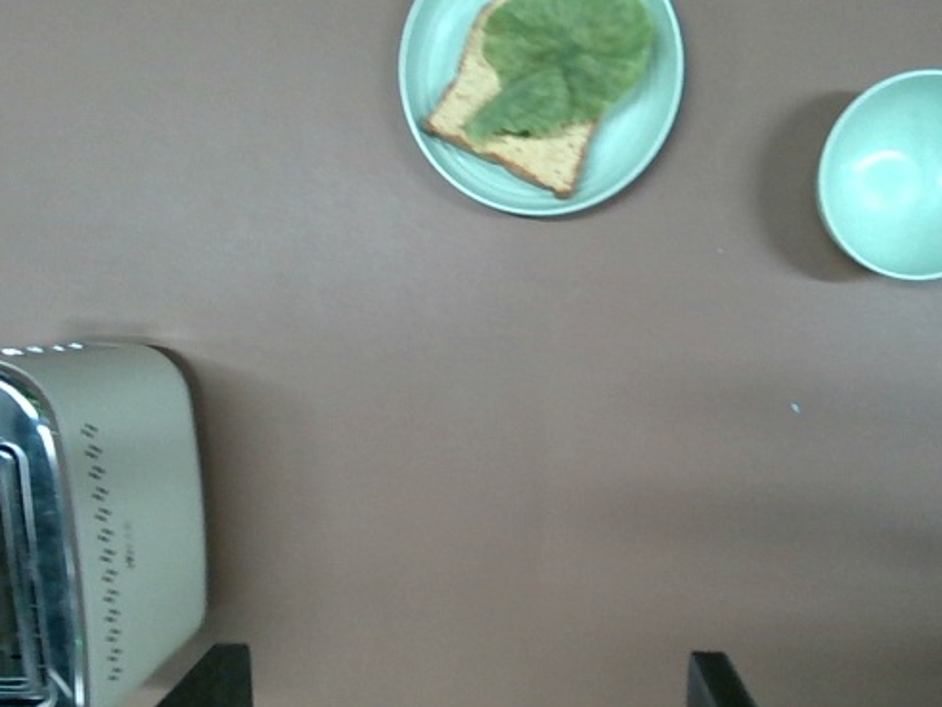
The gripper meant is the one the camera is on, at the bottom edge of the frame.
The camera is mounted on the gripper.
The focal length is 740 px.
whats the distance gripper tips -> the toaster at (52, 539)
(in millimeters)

I'd put it at 374 mm.

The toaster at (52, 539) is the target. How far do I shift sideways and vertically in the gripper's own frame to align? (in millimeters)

You'd move 262 mm to the left and 36 mm down.

